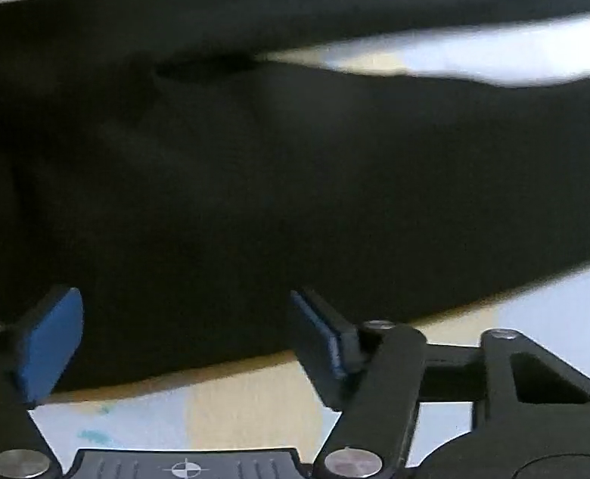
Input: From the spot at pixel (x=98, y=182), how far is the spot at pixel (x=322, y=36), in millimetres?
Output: 181 mm
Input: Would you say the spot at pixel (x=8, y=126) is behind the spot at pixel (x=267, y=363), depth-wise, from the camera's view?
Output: yep
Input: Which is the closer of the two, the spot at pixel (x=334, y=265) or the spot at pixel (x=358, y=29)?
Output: the spot at pixel (x=334, y=265)
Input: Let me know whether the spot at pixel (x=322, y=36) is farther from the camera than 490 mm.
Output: nope
